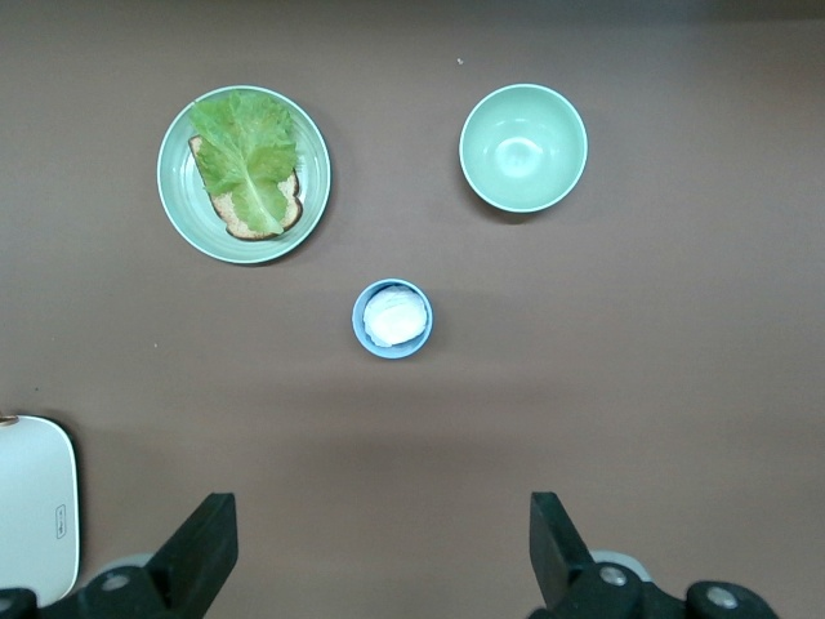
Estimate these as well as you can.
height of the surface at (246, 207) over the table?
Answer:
Its height is 4 centimetres.
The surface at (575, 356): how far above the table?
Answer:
Its height is 0 centimetres.
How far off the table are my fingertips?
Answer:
I'd estimate 43 centimetres.
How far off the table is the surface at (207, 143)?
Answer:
It's 3 centimetres up.
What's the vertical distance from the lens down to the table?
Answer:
The camera is at 59 centimetres.
